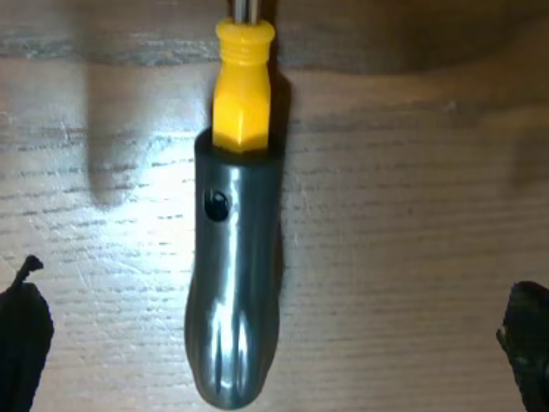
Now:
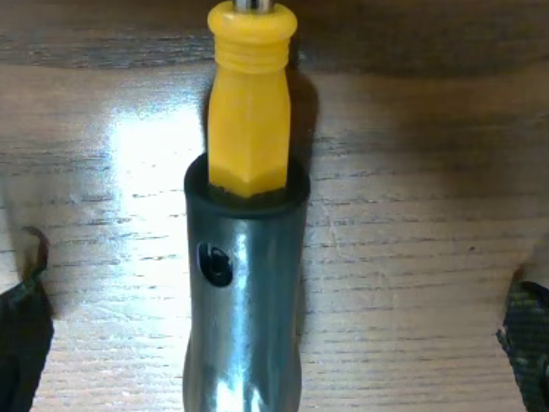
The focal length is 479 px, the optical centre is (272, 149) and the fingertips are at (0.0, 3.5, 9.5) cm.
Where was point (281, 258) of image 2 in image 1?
[264, 200]
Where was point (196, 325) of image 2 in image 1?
[198, 263]
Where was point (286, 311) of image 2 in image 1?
[267, 246]
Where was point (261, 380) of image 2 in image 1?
[247, 306]
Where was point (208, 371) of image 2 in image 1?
[207, 300]
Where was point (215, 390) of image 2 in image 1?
[213, 313]
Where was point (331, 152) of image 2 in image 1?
[301, 131]
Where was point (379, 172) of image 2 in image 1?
[337, 148]
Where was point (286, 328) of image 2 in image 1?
[266, 262]
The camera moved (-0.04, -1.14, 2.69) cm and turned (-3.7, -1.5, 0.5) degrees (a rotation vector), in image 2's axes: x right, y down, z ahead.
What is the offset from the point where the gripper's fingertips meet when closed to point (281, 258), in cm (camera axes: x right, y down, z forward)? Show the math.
Match in image 1: (264, 200)
Lens distortion: small
Corrected for the turn = (264, 200) rotated by (3.7, 1.5, -0.5) degrees = (277, 169)
Disparity in y = 169 - 258 = -89 px
Pixels from centre = 169 - 149 = 20 px
Depth = (focal length · move down - pixels from centre · move ahead) / disparity = (479 · (-1.14) - 20 · 2.69) / (-89) = (-546.06 - 53.8) / (-89) = -599.86 / (-89) = 6.7 cm
Right of the camera = (x - centre x) · depth / focal length = (281 - 272) · 6.7 / 479 = 0.1 cm
Down from the camera = (y - centre y) · depth / focal length = (258 - 149) · 6.7 / 479 = 1.5 cm
Offset = (right, down, depth) - fingertips = (0.1, 1.5, 6.7) - (0.0, 3.5, 9.5) = (0.1, -2.0, -2.8) cm
Between the fingers? no
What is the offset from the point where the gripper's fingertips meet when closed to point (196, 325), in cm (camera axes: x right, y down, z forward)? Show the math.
Match in image 1: (198, 263)
Lens distortion: small
Corrected for the turn = (198, 263) rotated by (3.7, 1.5, -0.5) degrees = (213, 231)
Disparity in y = 231 - 325 = -94 px
Pixels from centre = 231 - 149 = 82 px
Depth = (focal length · move down - pixels from centre · move ahead) / disparity = (479 · (-1.14) - 82 · 2.69) / (-94) = (-546.06 - 220.58) / (-94) = -766.64 / (-94) = 8.2 cm
Right of the camera = (x - centre x) · depth / focal length = (196 - 272) · 8.2 / 479 = -1.3 cm
Down from the camera = (y - centre y) · depth / focal length = (325 - 149) · 8.2 / 479 = 3.0 cm
Offset = (right, down, depth) - fingertips = (-1.3, 3.0, 8.2) - (0.0, 3.5, 9.5) = (-1.3, -0.5, -1.3) cm
Between the fingers? yes
